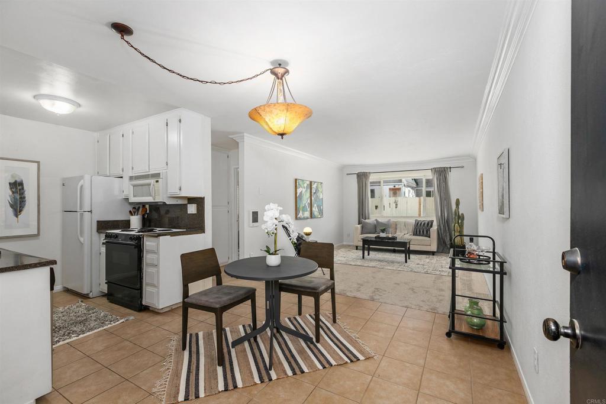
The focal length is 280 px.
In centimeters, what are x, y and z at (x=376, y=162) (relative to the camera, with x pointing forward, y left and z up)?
(784, -205, 110)

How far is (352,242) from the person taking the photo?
8664 mm

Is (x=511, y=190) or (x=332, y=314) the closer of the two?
(x=511, y=190)

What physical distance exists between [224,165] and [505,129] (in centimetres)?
477

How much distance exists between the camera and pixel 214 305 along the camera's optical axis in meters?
2.18

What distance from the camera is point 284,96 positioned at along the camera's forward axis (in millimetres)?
2861

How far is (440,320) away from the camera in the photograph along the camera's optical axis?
3.02m

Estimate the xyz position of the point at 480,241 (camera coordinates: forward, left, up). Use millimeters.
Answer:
(5164, -3257, -726)

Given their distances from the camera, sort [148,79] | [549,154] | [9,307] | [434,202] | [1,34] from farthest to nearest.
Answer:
[434,202] > [148,79] > [1,34] > [9,307] > [549,154]

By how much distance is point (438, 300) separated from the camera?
11.8 feet

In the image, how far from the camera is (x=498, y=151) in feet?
9.66

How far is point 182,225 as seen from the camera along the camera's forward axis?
4.02m

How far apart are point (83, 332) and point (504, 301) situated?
4.07m

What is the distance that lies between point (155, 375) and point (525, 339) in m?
2.61

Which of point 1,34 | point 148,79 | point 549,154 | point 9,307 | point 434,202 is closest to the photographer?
point 549,154

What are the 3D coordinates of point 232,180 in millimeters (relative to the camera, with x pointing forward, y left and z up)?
(5797, 1442, 438)

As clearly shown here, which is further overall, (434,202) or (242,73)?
(434,202)

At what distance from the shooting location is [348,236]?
28.5 feet

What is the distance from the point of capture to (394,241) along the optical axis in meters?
6.14

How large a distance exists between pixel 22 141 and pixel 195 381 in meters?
4.09

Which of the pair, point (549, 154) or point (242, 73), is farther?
point (242, 73)

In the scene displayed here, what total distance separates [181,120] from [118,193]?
1.57 meters

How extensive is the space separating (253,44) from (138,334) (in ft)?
9.28
